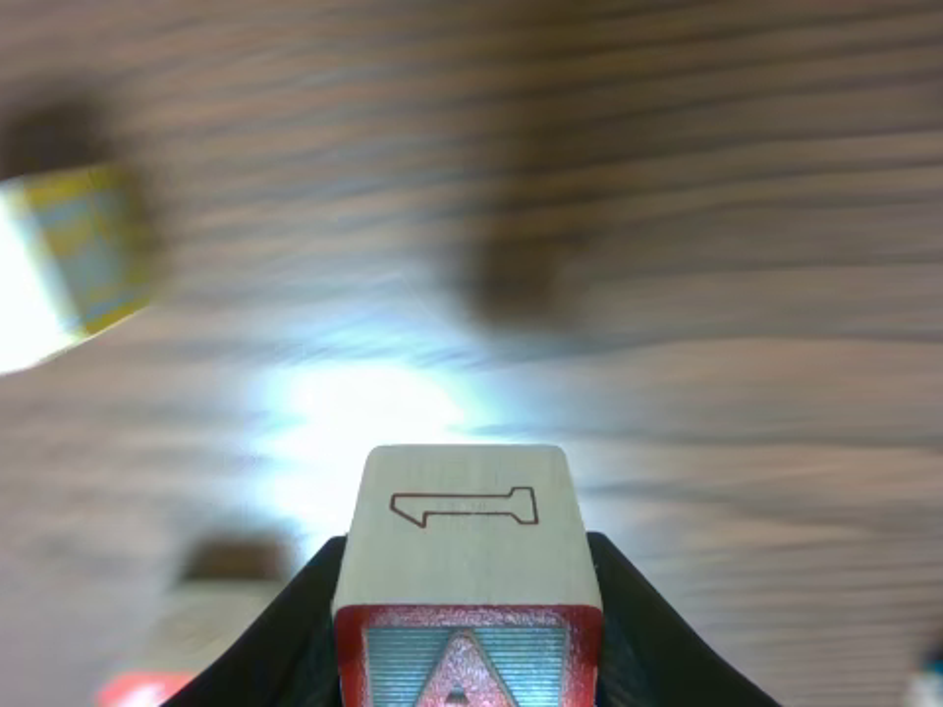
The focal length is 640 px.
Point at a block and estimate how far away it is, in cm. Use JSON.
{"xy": [466, 599], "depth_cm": 6.7}
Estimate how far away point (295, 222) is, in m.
0.13
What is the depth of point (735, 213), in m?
0.12
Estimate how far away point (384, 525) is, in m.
0.08
